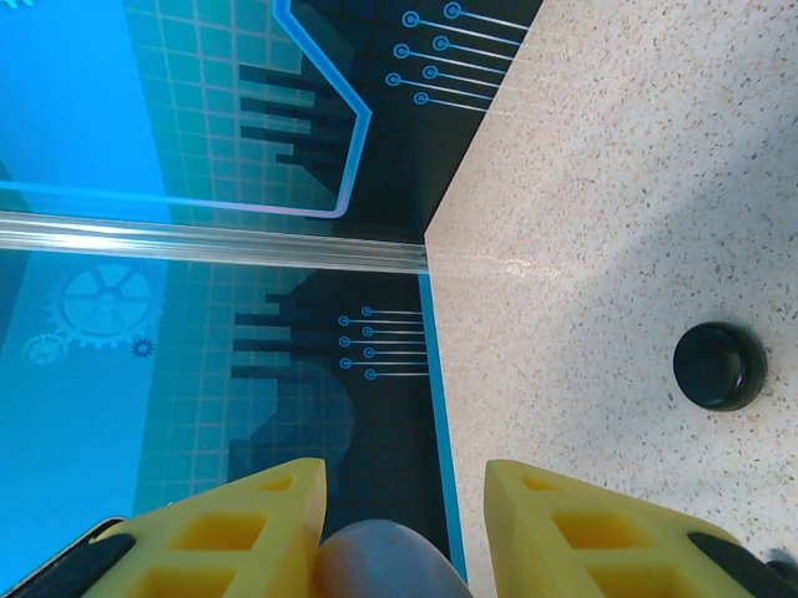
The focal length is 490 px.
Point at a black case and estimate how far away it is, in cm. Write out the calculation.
Position in the image: (720, 365)
Edge pixels: (720, 322), (720, 411)
Size in the image = 411 - 322 = 89 px
Real size ≈ 4.8 cm
Depth = focal length · real size / size in the image = 490 · 4.8 / 89 = 26.4 cm
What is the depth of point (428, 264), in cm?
87.1
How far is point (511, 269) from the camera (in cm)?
52.5
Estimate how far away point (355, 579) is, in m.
0.079
